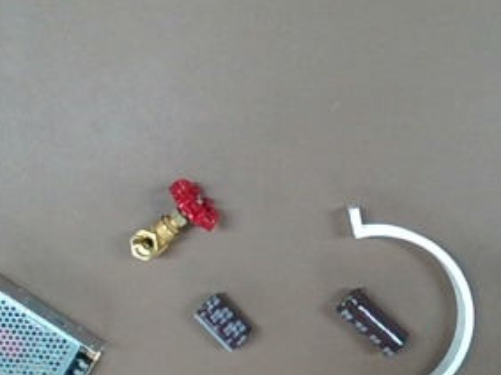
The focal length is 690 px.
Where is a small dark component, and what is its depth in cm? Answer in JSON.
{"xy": [356, 310], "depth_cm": 59.4}
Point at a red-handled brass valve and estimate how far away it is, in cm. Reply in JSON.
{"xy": [195, 209], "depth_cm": 57.2}
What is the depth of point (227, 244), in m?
0.618
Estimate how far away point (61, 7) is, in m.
0.596
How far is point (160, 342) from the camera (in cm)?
63.5
